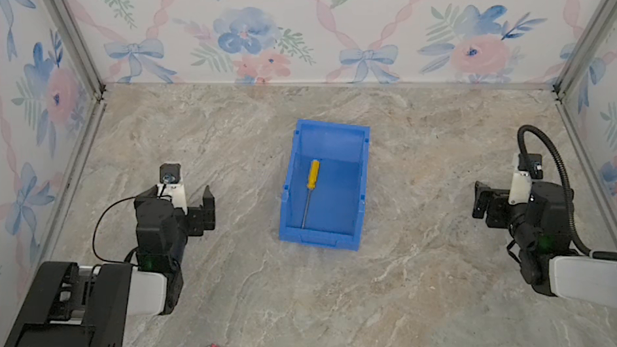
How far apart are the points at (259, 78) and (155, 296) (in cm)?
69.8
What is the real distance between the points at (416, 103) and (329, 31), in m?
0.28
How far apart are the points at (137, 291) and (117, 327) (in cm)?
11.2
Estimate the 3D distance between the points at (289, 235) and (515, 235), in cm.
39.6
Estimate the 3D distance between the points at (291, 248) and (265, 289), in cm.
9.3
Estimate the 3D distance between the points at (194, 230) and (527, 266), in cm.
54.5
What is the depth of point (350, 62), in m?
1.21
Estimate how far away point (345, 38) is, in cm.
115.7
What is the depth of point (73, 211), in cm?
100.8
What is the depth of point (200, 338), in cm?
85.0
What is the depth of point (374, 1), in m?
1.07
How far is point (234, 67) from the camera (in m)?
1.22
